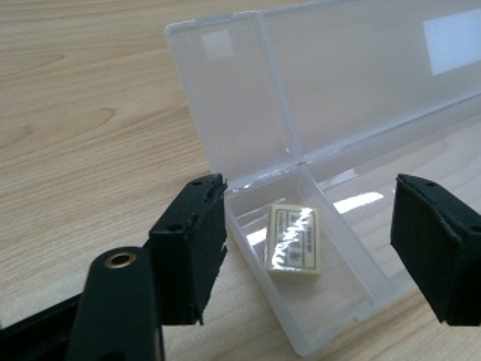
Suppose the box @ column 349, row 94 gets flicked horizontally so it crosses the whole picture before leaving. Does it go left or right?
[1] right [2] left
=> [2]
If a crop mistakenly cut the part of the box @ column 349, row 94 out of the photo, which half was removed, left or right?
[1] right [2] left
=> [1]
